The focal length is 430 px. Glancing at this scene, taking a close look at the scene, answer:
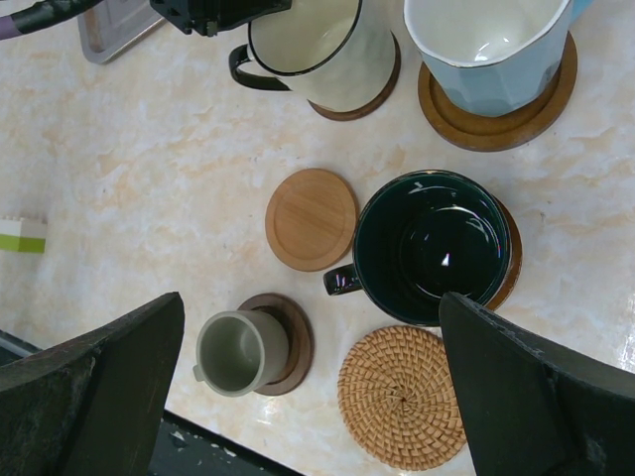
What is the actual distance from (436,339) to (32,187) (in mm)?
552

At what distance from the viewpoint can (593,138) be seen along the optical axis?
289mm

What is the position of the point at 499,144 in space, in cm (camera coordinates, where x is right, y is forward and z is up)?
(13.2, 30.8, 6.8)

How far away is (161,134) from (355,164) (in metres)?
0.235

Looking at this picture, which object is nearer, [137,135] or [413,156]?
[413,156]

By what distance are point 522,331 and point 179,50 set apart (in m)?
0.477

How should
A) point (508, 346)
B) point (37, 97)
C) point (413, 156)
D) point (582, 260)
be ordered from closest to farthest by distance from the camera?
point (508, 346)
point (582, 260)
point (413, 156)
point (37, 97)

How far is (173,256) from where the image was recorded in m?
0.450

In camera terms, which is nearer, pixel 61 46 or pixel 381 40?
pixel 381 40

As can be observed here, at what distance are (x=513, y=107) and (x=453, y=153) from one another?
62 mm

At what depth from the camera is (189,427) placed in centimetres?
42.4

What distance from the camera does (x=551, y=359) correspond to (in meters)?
0.086

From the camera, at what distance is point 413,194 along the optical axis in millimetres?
275

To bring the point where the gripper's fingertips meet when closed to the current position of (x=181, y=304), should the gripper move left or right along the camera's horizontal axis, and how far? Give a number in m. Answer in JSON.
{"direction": "left", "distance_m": 0.044}

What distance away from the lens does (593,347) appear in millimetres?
279

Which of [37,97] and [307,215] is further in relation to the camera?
[37,97]

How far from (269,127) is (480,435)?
34.8 centimetres

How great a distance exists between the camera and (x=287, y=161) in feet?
1.303

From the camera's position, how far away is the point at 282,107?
40.4 cm

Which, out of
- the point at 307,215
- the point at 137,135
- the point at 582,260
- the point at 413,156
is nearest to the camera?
the point at 582,260

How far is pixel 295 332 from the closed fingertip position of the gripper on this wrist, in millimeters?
230

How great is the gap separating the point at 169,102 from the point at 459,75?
347 millimetres

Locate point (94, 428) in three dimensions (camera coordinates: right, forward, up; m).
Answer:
(-0.046, 0.089, -0.040)

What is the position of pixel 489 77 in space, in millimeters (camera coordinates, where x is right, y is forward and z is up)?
(91, 224, 84)

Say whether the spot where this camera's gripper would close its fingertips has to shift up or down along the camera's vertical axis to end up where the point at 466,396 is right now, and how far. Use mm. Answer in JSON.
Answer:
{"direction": "down", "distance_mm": 24}

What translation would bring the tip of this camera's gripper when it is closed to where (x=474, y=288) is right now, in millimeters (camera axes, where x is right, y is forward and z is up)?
(113, 153, -14)

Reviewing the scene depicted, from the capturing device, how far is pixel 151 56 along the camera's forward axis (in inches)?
19.28
